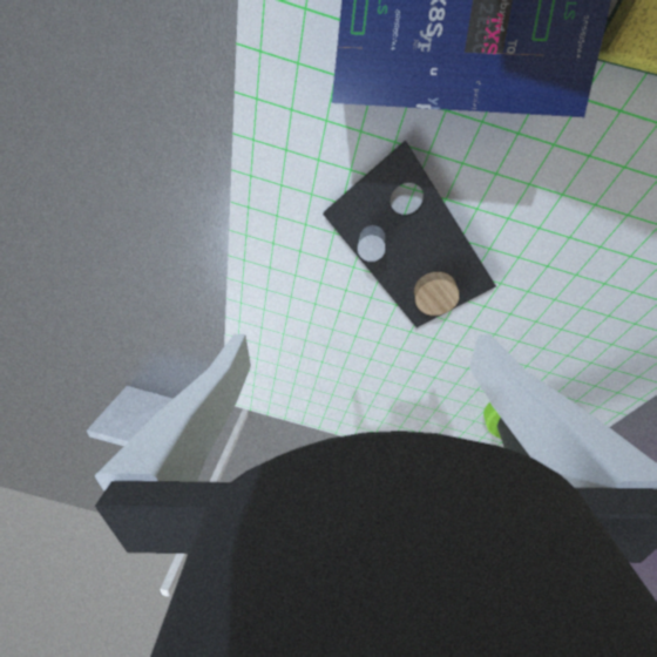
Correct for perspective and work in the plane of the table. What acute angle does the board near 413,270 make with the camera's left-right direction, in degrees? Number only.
49
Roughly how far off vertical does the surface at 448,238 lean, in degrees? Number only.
90
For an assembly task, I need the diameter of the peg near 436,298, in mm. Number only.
41
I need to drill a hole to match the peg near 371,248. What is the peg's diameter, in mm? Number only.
25
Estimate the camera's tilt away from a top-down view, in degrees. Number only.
38
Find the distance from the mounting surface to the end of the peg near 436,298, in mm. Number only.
17
